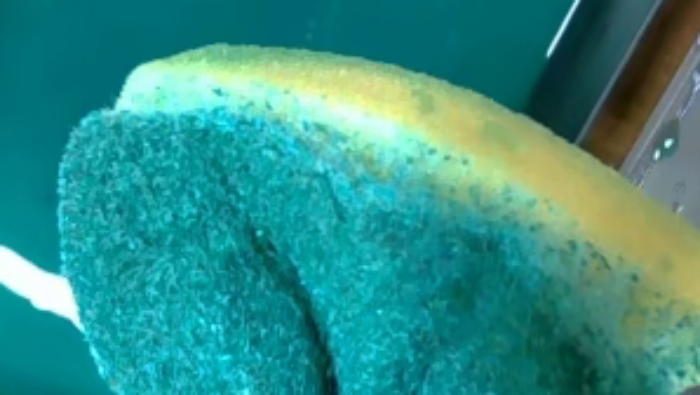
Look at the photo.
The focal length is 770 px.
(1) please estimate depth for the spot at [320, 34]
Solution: Approximately 22.7 cm
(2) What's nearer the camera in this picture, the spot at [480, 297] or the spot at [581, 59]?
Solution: The spot at [480, 297]
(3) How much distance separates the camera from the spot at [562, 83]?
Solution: Approximately 22.1 cm
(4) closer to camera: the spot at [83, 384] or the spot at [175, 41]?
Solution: The spot at [175, 41]
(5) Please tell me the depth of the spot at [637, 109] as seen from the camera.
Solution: Approximately 22.7 cm
